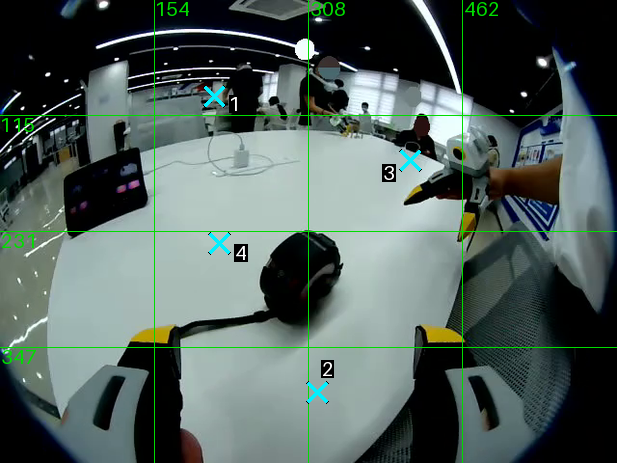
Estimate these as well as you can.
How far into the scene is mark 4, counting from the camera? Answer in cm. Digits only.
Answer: 29.6
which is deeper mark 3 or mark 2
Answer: mark 3
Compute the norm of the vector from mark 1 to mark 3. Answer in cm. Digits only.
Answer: 648.0
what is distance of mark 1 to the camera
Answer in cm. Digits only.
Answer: 495.9
